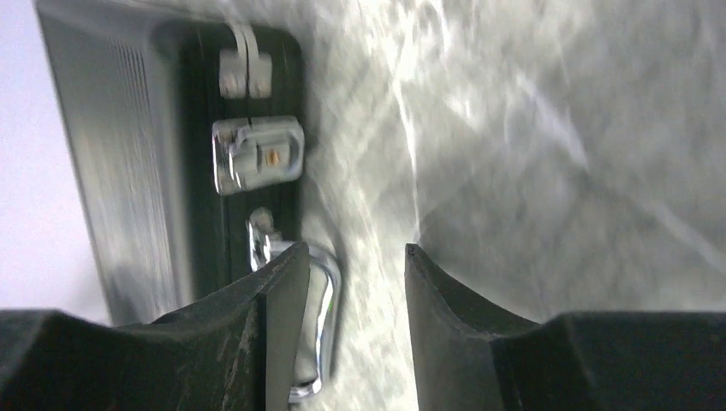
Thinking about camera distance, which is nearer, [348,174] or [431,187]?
[431,187]

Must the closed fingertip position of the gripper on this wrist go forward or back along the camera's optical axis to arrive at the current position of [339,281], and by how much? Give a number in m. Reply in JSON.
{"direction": "forward", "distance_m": 0.040}

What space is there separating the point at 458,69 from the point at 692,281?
0.288 feet

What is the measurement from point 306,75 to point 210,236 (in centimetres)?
8.6

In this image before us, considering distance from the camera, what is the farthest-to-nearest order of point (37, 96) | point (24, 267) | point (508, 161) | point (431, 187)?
point (24, 267)
point (37, 96)
point (431, 187)
point (508, 161)

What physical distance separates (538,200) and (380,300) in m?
0.091

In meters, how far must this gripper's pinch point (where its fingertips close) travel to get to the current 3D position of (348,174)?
0.039

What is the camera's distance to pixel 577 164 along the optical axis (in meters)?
0.105

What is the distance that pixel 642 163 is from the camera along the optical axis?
3.72 inches

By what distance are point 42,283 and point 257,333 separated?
76.7 cm

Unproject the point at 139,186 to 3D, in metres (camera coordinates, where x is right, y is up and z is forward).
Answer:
(-0.111, 0.009, 0.178)

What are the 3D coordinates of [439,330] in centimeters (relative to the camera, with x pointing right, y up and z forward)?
(1.4, -2.5, 7.3)

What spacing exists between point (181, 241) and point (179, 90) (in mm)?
66

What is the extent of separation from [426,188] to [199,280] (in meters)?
0.114

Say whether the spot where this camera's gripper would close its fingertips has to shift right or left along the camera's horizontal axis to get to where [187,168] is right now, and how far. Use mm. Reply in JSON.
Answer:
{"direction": "left", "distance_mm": 67}

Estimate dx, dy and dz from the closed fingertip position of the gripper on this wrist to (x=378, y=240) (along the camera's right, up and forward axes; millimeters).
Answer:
(10, 2, 19)

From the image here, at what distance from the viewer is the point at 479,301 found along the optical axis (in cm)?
8.7

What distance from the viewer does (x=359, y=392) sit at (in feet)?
0.687

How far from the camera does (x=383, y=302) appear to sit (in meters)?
0.176

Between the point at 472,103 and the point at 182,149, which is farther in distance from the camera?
the point at 182,149

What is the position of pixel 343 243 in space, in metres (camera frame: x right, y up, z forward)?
(-0.013, -0.020, 0.185)

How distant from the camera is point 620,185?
9.9cm

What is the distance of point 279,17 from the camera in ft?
0.579

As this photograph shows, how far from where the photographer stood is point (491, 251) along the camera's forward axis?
130 mm

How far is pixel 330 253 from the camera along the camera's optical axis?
0.185 metres

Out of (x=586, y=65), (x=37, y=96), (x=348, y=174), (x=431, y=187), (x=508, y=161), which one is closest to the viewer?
(x=586, y=65)

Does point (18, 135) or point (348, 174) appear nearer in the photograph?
point (348, 174)
